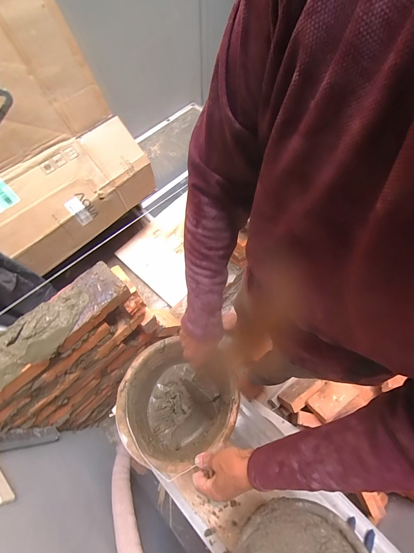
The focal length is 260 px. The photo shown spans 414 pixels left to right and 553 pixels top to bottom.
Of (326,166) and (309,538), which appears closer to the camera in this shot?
(326,166)

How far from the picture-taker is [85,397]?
776 millimetres

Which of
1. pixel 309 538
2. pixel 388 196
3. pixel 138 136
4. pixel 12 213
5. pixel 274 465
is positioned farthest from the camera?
pixel 138 136

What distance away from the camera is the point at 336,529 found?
1.445 ft

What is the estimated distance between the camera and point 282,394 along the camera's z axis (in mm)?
1085

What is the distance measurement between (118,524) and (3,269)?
0.81 metres

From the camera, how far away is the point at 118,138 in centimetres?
101.4

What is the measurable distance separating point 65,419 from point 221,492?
57.3cm

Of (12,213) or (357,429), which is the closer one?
(357,429)

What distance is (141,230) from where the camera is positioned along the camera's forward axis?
1400mm

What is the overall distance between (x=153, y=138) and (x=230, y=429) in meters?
1.75

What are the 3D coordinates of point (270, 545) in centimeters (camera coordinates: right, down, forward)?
(10.6, 44.6, 42.4)

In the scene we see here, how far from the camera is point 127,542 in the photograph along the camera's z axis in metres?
0.59

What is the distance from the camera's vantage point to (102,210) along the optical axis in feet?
3.31

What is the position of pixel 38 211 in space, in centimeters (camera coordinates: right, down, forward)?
(-58.0, -22.2, 87.8)

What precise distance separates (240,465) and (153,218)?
1.26 meters

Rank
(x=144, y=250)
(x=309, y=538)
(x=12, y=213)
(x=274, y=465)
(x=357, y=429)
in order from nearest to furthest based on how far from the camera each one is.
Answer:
1. (x=357, y=429)
2. (x=274, y=465)
3. (x=309, y=538)
4. (x=12, y=213)
5. (x=144, y=250)

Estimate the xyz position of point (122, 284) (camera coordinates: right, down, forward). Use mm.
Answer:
(-188, 18, 567)

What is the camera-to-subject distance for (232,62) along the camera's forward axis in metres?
0.22

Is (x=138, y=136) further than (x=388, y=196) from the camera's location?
Yes

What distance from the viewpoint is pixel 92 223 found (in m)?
1.02

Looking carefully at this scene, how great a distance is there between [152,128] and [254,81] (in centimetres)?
182.6

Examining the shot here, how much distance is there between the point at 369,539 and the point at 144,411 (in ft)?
1.82
